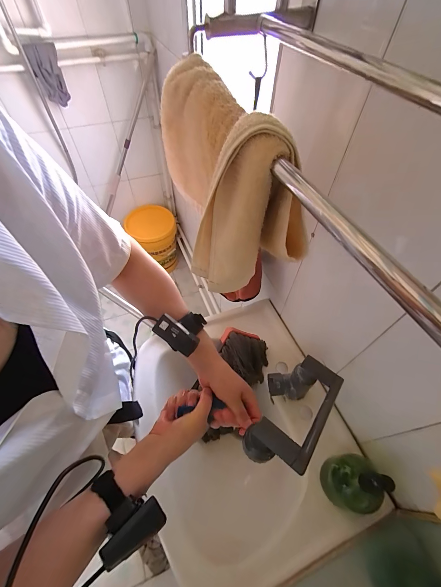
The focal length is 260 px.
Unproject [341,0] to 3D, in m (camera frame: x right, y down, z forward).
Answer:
(0.149, -0.361, 0.319)

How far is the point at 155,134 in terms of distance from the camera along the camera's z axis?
1239mm

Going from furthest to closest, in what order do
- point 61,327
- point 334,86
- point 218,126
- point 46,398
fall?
point 334,86
point 218,126
point 46,398
point 61,327

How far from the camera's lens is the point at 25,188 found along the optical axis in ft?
0.701

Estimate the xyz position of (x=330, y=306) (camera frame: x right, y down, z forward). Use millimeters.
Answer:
(248, 28, 583)

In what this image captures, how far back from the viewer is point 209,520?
1.568 ft

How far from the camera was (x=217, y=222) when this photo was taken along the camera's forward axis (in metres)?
0.289

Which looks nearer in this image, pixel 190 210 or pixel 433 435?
pixel 433 435

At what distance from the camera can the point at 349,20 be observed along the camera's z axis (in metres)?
0.345

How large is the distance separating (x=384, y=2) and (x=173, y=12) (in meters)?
0.750

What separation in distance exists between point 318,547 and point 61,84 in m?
1.534

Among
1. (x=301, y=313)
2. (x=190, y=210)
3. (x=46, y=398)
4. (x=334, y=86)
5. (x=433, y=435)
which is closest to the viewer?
(x=46, y=398)

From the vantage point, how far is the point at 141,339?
2.276 ft

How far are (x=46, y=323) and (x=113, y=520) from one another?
0.807 feet

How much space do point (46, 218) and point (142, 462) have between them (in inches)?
12.48

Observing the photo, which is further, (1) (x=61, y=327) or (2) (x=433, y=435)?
(2) (x=433, y=435)

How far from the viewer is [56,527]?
11.38 inches

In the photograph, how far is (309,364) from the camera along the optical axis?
0.474m

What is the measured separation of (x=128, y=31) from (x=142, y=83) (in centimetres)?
15.5

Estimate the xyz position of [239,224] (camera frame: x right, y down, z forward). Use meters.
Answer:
(0.020, -0.072, 0.270)

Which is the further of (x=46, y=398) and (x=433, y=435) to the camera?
(x=433, y=435)

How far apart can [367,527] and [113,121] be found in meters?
1.584

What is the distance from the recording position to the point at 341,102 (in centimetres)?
39.5
